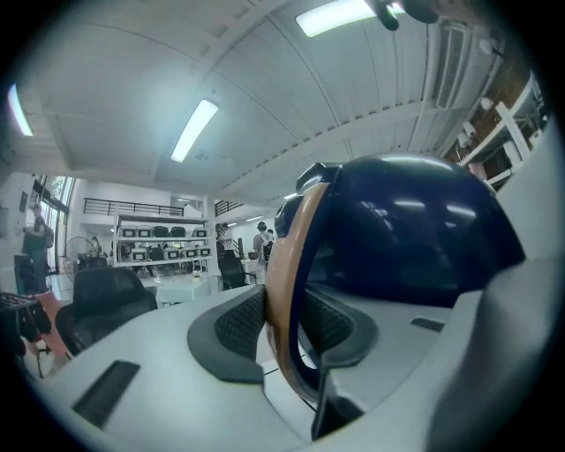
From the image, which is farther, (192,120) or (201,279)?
(201,279)

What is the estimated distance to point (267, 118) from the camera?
5.259 feet

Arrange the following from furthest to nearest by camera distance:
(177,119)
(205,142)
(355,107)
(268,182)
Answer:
(268,182) > (205,142) > (355,107) > (177,119)

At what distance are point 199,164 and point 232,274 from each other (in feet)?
7.428

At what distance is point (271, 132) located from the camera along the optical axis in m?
1.897

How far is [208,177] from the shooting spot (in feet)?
9.374

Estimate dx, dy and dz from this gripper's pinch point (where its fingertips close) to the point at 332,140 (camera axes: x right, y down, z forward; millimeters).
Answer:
(860, -1426, 1867)

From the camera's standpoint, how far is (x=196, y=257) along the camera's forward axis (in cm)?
247.8

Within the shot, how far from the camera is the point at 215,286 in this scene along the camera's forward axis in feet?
9.079

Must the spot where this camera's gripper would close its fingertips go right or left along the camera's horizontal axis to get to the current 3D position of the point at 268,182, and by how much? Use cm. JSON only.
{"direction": "left", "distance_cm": 35.5}

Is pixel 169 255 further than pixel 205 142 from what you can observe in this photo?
Yes

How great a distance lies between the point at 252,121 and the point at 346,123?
58.76 inches

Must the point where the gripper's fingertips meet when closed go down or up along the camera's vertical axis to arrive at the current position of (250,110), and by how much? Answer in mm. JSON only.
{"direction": "up", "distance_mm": 1508}

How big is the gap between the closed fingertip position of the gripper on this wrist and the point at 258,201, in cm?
483.9

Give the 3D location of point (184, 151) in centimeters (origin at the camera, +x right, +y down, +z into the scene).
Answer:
(-131.5, -95.2, 144.5)

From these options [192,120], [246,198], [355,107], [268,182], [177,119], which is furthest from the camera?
[246,198]

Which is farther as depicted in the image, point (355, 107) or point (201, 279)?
point (201, 279)

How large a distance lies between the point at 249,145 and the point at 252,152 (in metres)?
0.205

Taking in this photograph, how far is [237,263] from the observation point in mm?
2534

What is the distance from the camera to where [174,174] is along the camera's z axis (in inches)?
94.36

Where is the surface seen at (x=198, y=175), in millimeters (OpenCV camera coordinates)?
(-1902, -1064, 2680)

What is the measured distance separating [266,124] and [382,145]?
2.486m

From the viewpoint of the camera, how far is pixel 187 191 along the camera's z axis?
112.63 inches

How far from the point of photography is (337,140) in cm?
196.9

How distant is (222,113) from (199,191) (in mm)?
2278

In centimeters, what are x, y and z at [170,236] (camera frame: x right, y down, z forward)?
(-213.1, 28.4, 213.6)

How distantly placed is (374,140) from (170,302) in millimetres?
4524
